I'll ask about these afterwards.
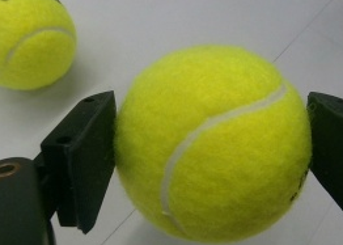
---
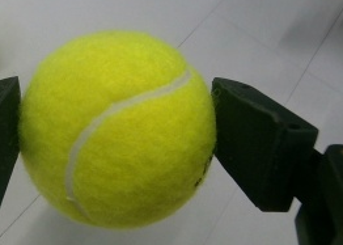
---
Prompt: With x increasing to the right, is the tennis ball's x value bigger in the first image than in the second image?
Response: Yes.

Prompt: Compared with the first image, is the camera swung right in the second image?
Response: Yes.

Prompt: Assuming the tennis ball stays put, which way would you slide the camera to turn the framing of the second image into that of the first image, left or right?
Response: Left.

